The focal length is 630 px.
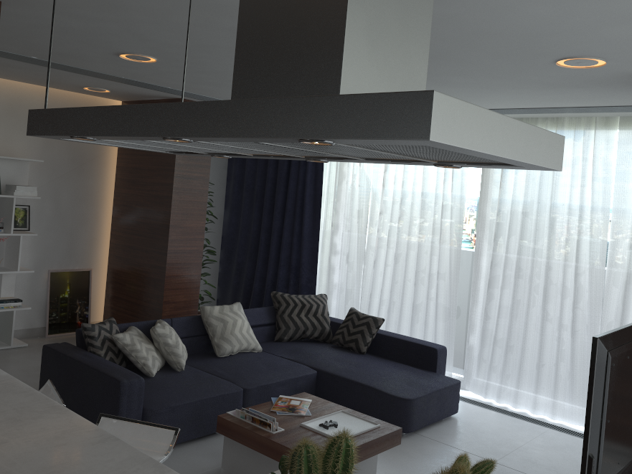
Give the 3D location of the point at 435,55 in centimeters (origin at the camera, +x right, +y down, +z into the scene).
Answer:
(66, -101, 350)

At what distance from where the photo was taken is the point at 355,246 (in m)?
6.91

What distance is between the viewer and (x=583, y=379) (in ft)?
17.6

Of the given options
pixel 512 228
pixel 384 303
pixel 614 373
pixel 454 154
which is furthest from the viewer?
pixel 384 303

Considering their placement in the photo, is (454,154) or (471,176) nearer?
(454,154)

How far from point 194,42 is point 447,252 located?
11.4 feet

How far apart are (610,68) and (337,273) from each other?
408 centimetres

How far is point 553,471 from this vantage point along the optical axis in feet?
14.6

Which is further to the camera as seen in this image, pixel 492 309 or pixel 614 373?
pixel 492 309

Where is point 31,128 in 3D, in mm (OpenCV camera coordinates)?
(-641, -244, 1397)

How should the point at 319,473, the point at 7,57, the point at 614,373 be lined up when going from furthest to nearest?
the point at 7,57, the point at 614,373, the point at 319,473

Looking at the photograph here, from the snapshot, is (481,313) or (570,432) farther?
(481,313)

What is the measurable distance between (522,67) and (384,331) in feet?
9.92

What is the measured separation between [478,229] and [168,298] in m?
3.09

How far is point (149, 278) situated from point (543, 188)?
12.7 feet

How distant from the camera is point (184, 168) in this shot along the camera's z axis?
6.28 m

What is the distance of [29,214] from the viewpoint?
6269 mm

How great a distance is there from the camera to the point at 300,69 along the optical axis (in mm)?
1010

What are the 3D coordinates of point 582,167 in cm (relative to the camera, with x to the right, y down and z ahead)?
(220, -58, 528)

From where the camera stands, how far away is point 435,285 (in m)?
6.29

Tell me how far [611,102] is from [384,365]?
8.92 ft

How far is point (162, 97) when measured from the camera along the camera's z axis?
20.3 feet

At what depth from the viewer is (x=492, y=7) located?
8.43ft
